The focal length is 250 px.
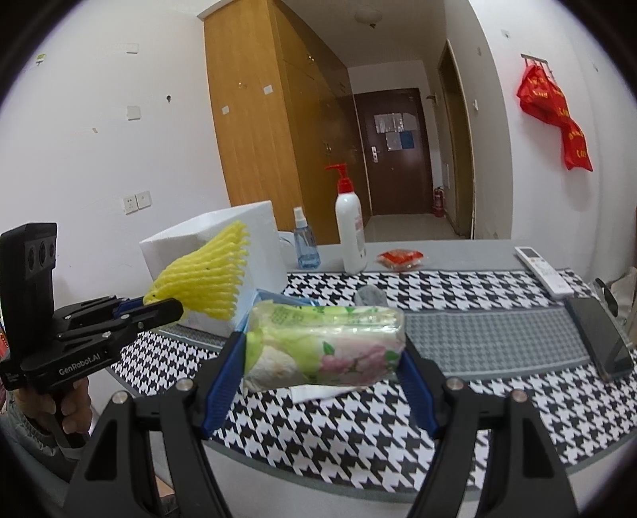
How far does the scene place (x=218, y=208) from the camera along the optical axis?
1585 mm

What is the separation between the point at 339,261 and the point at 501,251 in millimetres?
363

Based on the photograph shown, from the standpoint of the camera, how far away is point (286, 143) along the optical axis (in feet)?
4.47

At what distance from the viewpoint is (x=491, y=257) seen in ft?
1.33

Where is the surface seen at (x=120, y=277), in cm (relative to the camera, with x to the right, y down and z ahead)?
(-97.6, 3.0, 90.7)

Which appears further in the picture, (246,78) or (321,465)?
(246,78)

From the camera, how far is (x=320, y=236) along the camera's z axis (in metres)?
1.80

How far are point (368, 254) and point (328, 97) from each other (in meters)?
2.27

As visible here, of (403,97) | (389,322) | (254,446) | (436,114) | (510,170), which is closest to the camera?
(389,322)

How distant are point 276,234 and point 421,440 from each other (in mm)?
369

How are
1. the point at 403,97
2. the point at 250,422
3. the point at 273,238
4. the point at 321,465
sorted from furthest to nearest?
the point at 403,97 > the point at 273,238 > the point at 250,422 > the point at 321,465

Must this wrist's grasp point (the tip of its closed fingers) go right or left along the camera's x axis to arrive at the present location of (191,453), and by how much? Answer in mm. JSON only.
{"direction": "left", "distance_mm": 35}

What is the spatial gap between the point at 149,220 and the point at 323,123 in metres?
1.61

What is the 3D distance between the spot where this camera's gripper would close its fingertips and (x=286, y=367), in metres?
0.03

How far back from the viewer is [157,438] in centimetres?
17.3

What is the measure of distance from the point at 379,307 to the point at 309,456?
149 millimetres

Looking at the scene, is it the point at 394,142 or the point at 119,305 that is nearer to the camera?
the point at 119,305

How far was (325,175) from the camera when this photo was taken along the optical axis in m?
1.89

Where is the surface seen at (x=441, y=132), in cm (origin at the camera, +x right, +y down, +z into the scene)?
(166.4, -188.2, 261.0)

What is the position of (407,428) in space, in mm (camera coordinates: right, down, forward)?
(76, 135, 167)

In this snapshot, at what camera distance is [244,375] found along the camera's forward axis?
10.7cm

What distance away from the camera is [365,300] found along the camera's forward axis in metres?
0.32

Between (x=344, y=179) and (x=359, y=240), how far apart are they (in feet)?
0.36

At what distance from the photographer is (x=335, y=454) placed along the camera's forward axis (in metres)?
0.16

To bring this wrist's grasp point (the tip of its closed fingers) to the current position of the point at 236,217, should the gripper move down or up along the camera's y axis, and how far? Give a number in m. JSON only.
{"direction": "up", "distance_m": 0.110}

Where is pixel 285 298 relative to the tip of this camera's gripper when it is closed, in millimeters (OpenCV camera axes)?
(-47, 1, 209)

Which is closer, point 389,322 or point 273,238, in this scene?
point 389,322
